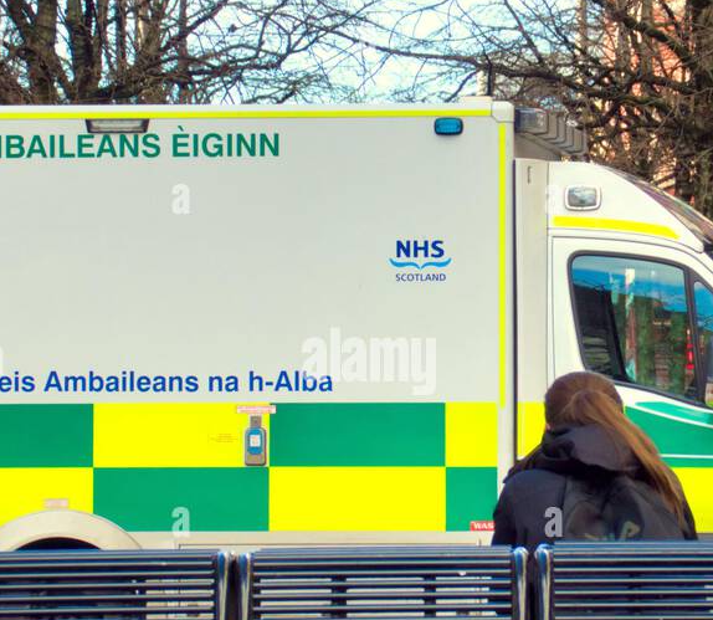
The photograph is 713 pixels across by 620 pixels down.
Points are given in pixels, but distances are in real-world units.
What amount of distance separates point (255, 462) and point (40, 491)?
1116mm

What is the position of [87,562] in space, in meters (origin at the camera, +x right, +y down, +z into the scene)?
(-0.63, 0.59, 5.48)

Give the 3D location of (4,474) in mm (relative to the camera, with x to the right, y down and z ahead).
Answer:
(-1813, 844, 12069)

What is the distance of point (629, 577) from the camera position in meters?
5.51

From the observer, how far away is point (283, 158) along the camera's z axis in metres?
12.3

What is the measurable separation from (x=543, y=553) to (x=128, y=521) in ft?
22.1

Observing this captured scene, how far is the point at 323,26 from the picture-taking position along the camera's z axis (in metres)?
20.5

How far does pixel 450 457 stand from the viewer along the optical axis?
1204cm

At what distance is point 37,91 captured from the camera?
1915 centimetres

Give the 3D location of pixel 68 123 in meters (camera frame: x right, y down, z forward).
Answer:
(-1.50, -0.97, 12.30)

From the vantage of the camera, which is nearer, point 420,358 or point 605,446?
point 605,446

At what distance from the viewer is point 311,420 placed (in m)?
12.1

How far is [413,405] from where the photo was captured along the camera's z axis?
476 inches

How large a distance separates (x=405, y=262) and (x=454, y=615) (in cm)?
685

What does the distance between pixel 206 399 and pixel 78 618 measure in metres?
6.68

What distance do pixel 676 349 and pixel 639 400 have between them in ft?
1.19

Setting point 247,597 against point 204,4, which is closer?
point 247,597

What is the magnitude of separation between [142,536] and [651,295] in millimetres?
3004

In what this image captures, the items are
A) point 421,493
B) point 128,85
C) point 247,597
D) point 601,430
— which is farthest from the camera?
point 128,85

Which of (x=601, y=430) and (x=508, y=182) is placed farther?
(x=508, y=182)

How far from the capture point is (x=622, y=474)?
21.1 ft

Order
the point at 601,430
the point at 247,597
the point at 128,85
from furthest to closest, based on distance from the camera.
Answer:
the point at 128,85 → the point at 601,430 → the point at 247,597

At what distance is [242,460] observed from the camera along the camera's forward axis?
12.1 metres
